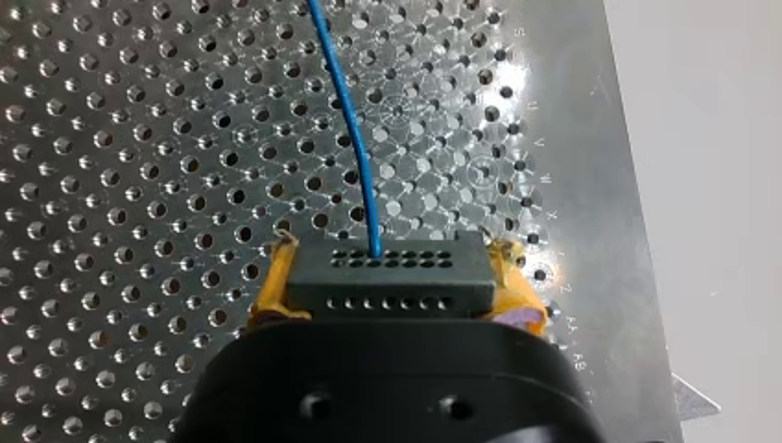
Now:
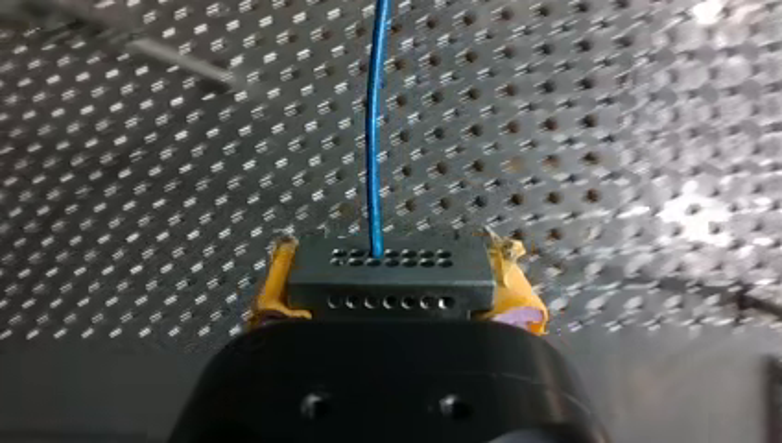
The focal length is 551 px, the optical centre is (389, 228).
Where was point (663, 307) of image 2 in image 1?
out of view
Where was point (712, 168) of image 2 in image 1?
hidden
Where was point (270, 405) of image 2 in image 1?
on the gripper
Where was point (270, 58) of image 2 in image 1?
out of view
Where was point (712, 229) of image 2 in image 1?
hidden
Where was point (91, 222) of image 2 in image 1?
out of view
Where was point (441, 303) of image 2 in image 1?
moved
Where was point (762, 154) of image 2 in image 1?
hidden
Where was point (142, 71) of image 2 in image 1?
out of view
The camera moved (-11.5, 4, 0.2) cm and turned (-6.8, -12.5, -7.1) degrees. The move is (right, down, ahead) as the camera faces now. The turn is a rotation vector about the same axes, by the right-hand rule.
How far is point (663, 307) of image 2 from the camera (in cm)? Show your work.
In image 1: out of view, so can't triangulate
Depth ~ 29.7 cm
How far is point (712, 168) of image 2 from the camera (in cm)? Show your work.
In image 1: hidden, so can't triangulate
Depth ~ 28.7 cm
